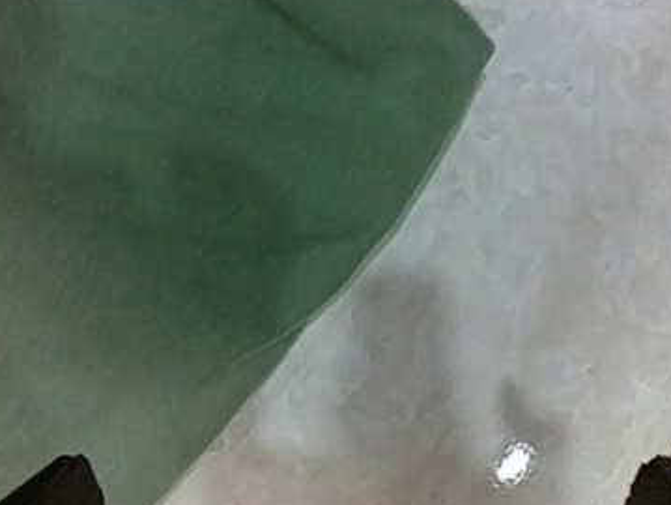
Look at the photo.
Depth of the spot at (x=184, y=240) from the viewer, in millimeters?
Approximately 244 mm.
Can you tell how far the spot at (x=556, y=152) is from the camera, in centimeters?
It's 26.2 cm away.
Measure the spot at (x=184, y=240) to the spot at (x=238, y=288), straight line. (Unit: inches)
Just about 1.1 in.
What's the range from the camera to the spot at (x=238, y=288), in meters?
0.247 m, roughly.
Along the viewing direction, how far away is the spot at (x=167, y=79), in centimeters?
Depth: 23.8 cm.
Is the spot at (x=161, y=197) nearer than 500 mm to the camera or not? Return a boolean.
true
